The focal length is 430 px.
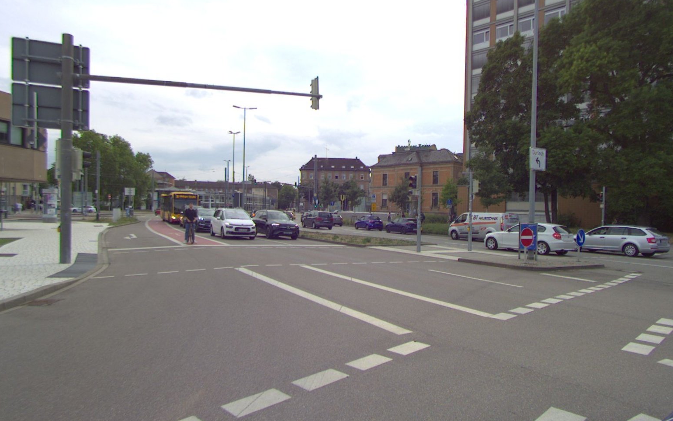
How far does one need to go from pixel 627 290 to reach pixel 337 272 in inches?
251

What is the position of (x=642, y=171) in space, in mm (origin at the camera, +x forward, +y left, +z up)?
(29371, -20165, 2497)

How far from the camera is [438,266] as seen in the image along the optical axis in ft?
41.7

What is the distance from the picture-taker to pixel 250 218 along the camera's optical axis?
2377 cm

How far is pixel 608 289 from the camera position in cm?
970

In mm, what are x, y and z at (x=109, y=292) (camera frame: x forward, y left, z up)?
(7855, 4201, -1453)

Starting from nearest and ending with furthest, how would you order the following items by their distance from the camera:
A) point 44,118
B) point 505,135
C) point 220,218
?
point 44,118, point 220,218, point 505,135

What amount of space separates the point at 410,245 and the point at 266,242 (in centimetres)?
680

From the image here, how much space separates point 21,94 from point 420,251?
14.6m

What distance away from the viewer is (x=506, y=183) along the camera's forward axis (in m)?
32.2

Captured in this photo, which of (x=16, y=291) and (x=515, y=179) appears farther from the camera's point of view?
(x=515, y=179)

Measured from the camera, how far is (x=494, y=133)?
121ft

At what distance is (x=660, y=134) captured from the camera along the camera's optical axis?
30.8 meters

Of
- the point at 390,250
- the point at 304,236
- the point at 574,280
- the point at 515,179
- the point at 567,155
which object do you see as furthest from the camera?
the point at 515,179

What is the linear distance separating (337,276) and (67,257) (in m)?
7.80

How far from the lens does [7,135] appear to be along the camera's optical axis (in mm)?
24213

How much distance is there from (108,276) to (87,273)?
105cm

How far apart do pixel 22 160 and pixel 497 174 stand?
31296 millimetres

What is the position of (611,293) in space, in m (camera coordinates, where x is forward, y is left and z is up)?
(9.06, -5.60, -1.64)

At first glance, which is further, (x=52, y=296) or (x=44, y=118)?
(x=44, y=118)

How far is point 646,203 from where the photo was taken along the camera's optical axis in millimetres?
34386

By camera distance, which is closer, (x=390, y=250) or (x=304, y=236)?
(x=390, y=250)

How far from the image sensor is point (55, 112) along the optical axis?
12.1 metres
